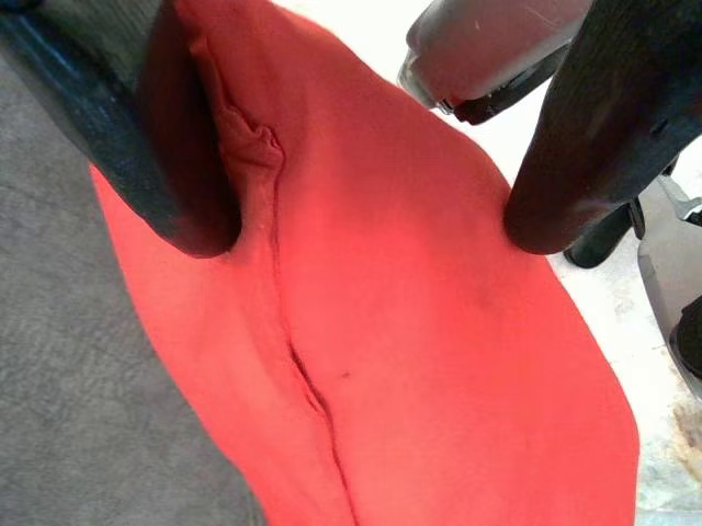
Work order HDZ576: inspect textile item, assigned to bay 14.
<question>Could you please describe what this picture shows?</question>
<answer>Two dark gripper fingers are over a piece of red fabric with a seam or fold running along it, with a grey textured surface on the left and a pale surface with metallic and black parts on the right.</answer>
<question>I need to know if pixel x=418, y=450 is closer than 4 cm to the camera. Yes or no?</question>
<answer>No.</answer>
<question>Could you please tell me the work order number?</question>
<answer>HDZ576</answer>
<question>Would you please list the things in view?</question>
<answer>Red fabric, dark gripper fingers, grey textured surface, pale surface, metallic and black parts</answer>
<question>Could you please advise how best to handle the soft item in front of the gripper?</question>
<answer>Pinch a fold gently, then lift slowly</answer>
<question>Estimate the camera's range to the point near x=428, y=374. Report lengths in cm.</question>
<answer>Around 9.6 cm.</answer>
